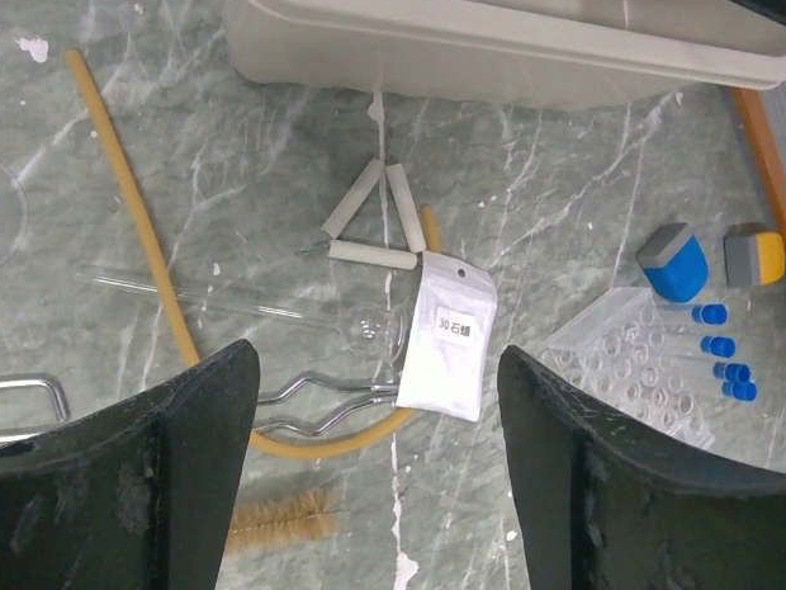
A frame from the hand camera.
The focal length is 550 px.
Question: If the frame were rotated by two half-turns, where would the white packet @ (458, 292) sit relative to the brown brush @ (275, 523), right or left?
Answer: right

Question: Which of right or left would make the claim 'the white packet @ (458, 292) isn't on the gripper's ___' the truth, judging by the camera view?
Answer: left

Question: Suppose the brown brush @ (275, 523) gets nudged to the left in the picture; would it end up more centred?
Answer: no

